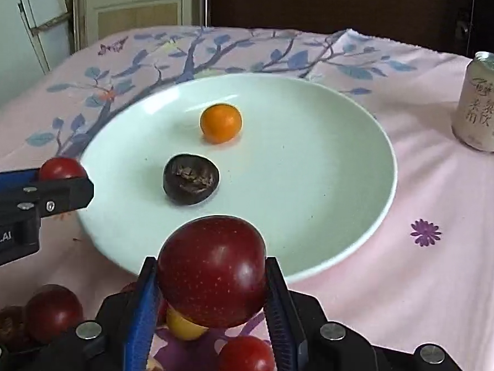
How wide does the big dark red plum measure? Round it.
4 cm.

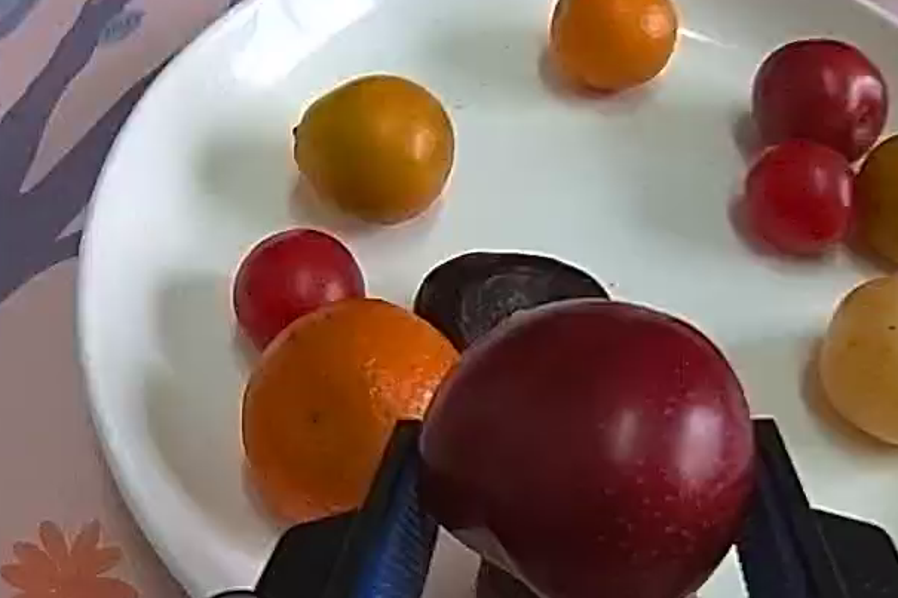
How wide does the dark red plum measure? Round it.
4 cm.

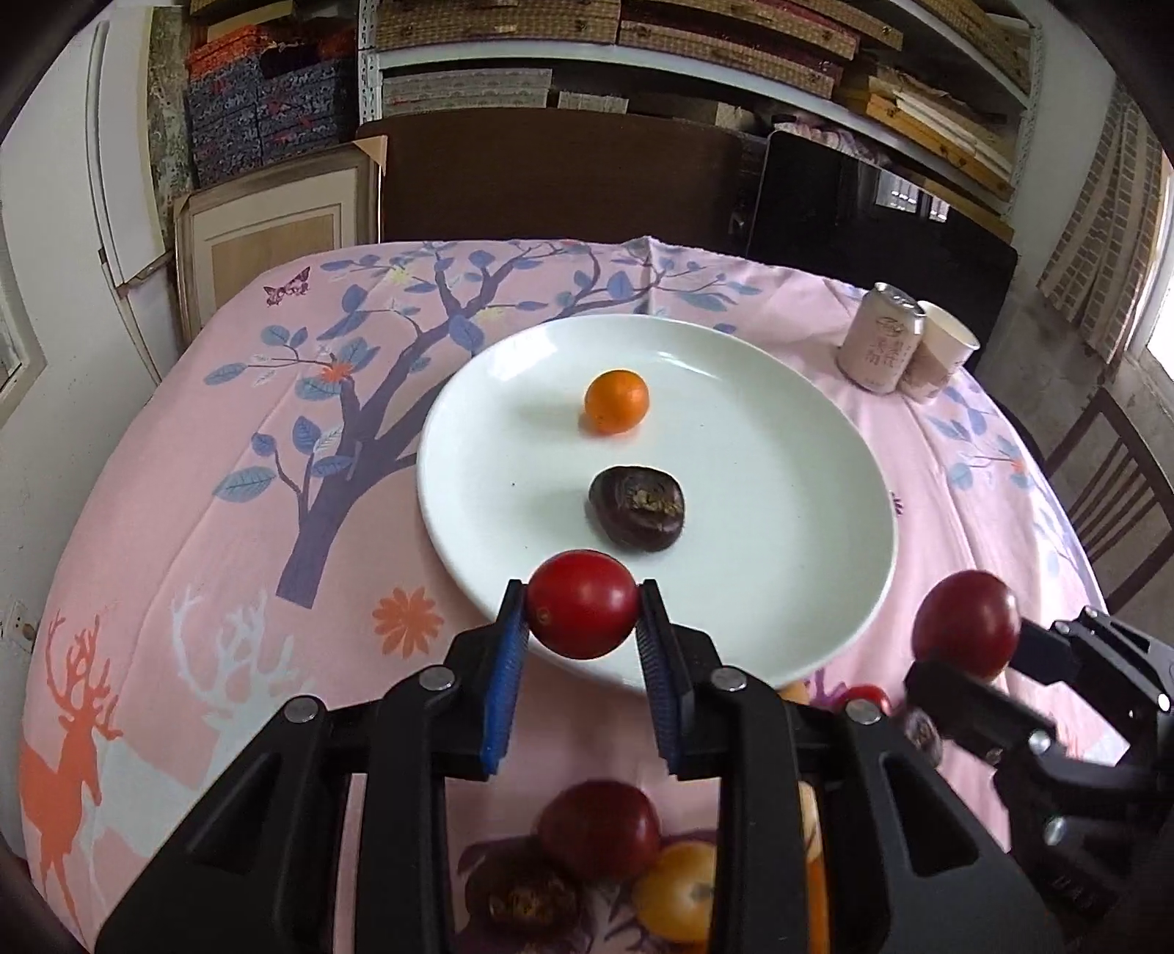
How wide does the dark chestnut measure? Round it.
4 cm.

